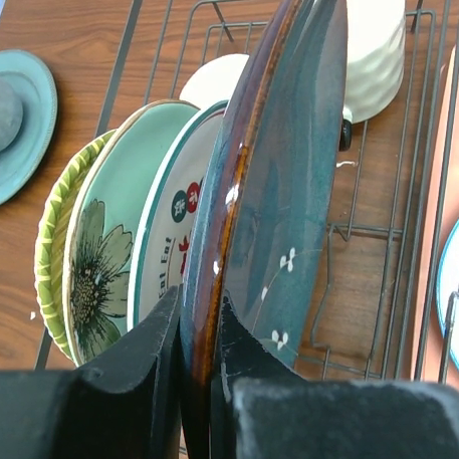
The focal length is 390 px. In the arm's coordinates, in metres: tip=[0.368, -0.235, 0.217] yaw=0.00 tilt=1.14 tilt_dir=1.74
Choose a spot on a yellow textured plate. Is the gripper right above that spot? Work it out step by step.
Yellow textured plate: pixel (58, 205)
Where the gripper would land: (290, 323)
Error right in the image ~ -0.088 m
Error up in the image ~ 0.055 m
Image right, in the arm's axes = (cos(yaw), sin(yaw)) = (cos(0.00), sin(0.00)) = (1.000, 0.000)
Image up, in the arm's axes = (-sin(yaw), cos(yaw)) = (0.000, 1.000)
Move = error right * image right + error up * image up = -0.088 * (1.000, 0.000) + 0.055 * (0.000, 1.000) = (-0.088, 0.055) m
New position = tip + move = (0.368, -0.235) + (-0.088, 0.055) = (0.280, -0.180) m
Distance to move = sqrt((-0.088)**2 + 0.055**2) = 0.104 m
Lined up (within 0.02 m)? 0.104 >= 0.02, so no
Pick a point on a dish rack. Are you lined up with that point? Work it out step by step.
Dish rack: pixel (393, 237)
Where the gripper would land: (290, 323)
Error right in the image ~ 0.087 m
Error up in the image ~ 0.066 m
Image right, in the arm's axes = (cos(yaw), sin(yaw)) = (cos(0.00), sin(0.00)) = (1.000, 0.000)
Image up, in the arm's axes = (-sin(yaw), cos(yaw)) = (0.000, 1.000)
Move = error right * image right + error up * image up = 0.087 * (1.000, 0.000) + 0.066 * (0.000, 1.000) = (0.087, 0.066) m
New position = tip + move = (0.368, -0.235) + (0.087, 0.066) = (0.455, -0.169) m
Distance to move = sqrt(0.087**2 + 0.066**2) = 0.109 m
Lined up (within 0.02 m)? 0.109 >= 0.02, so no
